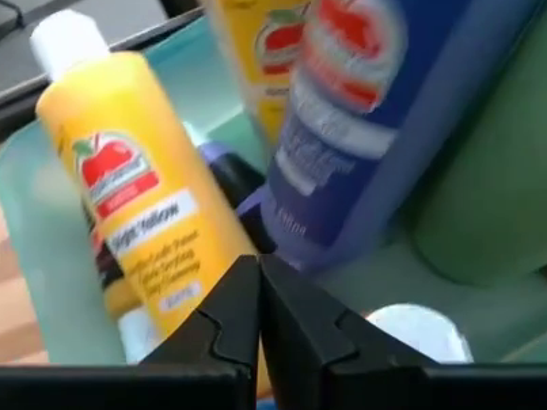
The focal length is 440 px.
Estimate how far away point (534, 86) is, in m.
0.10
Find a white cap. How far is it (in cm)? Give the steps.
Location: (67, 38)
Opposite edges: (36, 56), (97, 26)
Size in pixels = √((97 − 36)² + (56 − 26)²) = 68 px
Actual size ≈ 2.7 cm
Depth = focal length × actual size / size in pixels = 440 × 2.7 / 68 = 17.5 cm
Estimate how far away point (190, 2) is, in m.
0.28
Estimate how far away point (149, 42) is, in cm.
26.6
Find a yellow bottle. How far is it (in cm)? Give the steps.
Location: (175, 236)
Opposite edges: (82, 191), (183, 133)
Size in pixels = √((183 − 82)² + (191 − 133)²) = 116 px
Actual size ≈ 4.3 cm
Depth = focal length × actual size / size in pixels = 440 × 4.3 / 116 = 16.3 cm
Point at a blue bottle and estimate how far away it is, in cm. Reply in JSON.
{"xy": [420, 15], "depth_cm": 8.7}
